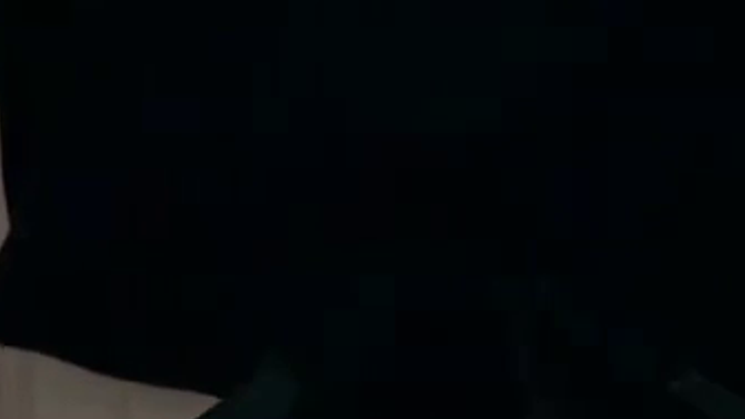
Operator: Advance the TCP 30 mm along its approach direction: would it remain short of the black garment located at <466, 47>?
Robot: yes
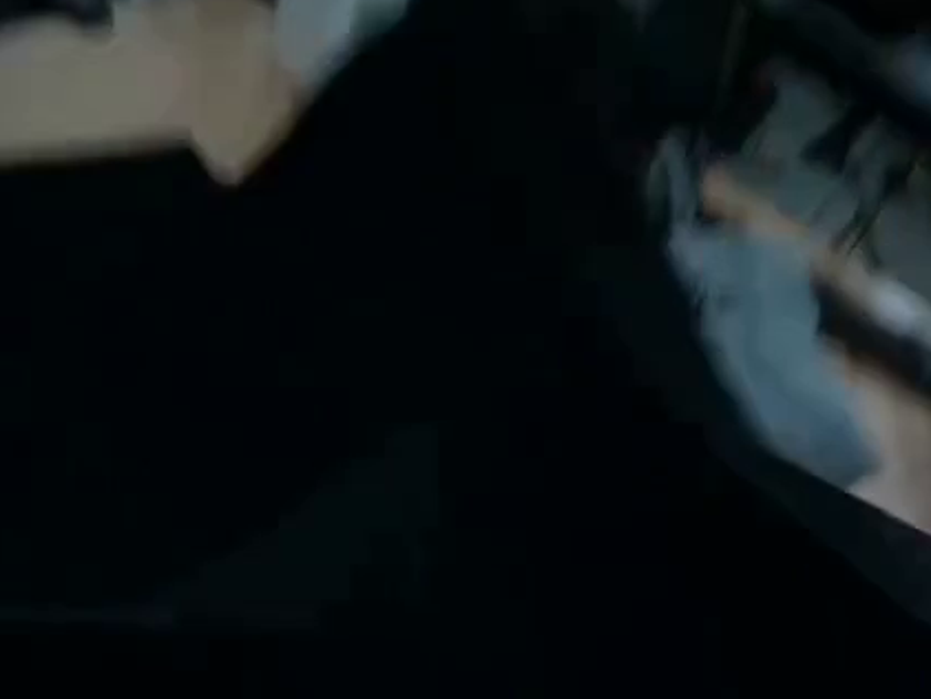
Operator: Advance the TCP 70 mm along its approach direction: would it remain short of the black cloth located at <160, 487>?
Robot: yes
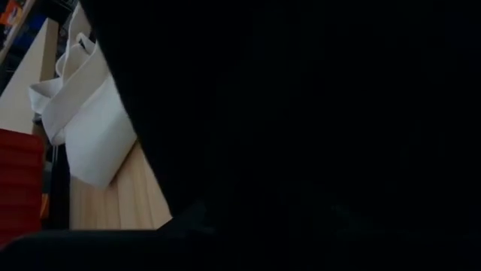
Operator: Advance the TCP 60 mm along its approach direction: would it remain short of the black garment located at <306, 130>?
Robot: no
